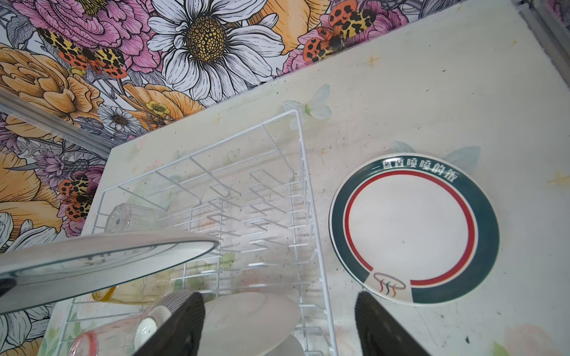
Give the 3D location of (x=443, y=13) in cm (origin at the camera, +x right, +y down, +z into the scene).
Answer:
(27.8, -27.1, 37.9)

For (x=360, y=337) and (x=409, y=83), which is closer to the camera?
(x=360, y=337)

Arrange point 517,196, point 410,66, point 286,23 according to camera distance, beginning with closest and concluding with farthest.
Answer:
point 517,196 < point 410,66 < point 286,23

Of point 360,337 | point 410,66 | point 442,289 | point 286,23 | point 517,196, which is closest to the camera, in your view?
point 360,337

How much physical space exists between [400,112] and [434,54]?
112mm

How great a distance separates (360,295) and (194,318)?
0.236 ft

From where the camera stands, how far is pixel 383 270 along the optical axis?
0.25 metres

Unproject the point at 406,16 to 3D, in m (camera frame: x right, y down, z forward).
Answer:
(0.237, -0.295, 0.418)

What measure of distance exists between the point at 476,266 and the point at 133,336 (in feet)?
1.58

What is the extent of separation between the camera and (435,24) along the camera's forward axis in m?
0.38

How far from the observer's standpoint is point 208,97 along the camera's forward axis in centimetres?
58.1

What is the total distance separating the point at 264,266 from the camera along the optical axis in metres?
0.33

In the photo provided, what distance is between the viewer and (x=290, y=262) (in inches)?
12.48

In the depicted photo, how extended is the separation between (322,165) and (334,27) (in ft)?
0.91

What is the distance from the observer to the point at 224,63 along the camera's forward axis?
492 millimetres

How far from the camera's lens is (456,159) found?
0.924ft

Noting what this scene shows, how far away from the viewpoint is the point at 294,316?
8.51 inches

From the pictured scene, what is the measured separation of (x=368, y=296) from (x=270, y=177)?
0.32 meters

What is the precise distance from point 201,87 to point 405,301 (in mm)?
608

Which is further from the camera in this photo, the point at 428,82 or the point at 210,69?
the point at 210,69

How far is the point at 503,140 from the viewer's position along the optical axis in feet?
0.88

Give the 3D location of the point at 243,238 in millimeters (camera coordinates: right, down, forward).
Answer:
(-79, 108, 370)

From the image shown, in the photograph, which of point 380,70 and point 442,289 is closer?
point 442,289
